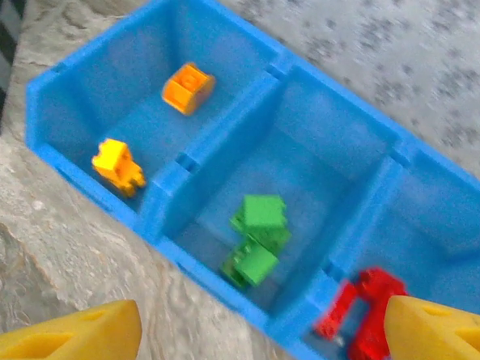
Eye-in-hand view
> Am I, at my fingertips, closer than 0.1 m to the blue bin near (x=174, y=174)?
No.
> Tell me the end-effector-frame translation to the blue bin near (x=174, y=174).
0.072 m left, then 0.025 m down, then 0.177 m forward.
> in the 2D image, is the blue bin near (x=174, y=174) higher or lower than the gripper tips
Higher.
